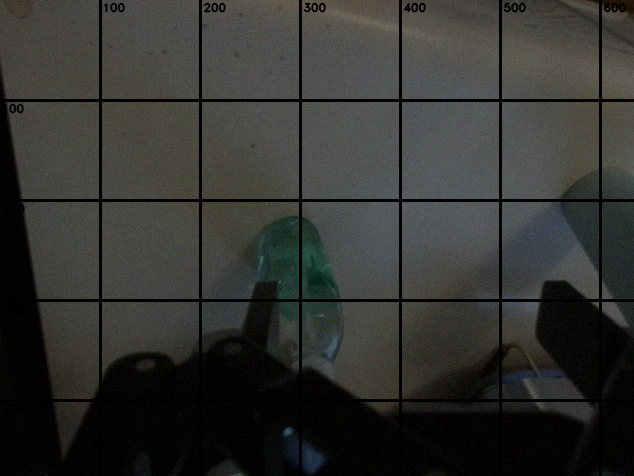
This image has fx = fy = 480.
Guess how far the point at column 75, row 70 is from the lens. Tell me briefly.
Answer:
Estimated at 10.3 in.
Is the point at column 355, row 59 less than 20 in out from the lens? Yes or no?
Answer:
Yes
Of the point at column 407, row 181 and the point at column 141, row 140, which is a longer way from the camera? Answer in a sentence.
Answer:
The more distant is the point at column 407, row 181.
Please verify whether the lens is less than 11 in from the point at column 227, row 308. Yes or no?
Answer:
No
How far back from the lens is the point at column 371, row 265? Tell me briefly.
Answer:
15.7 in from the camera.
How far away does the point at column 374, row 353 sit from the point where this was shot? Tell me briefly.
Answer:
About 19.0 in.
